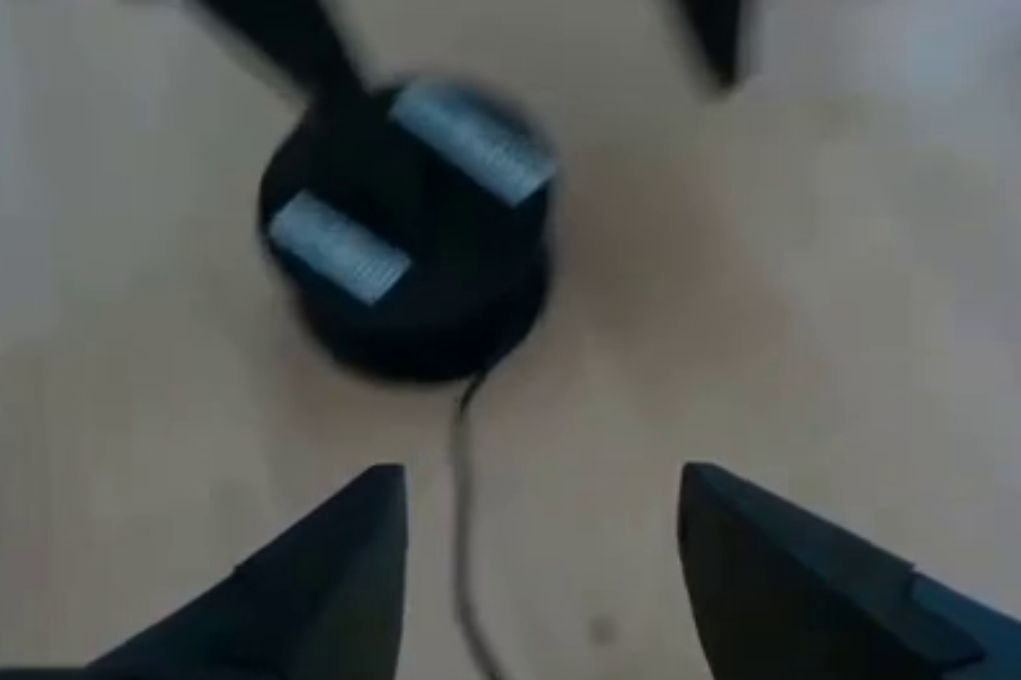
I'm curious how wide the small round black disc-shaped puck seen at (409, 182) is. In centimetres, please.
6.4

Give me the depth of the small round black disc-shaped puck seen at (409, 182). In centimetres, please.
17.6

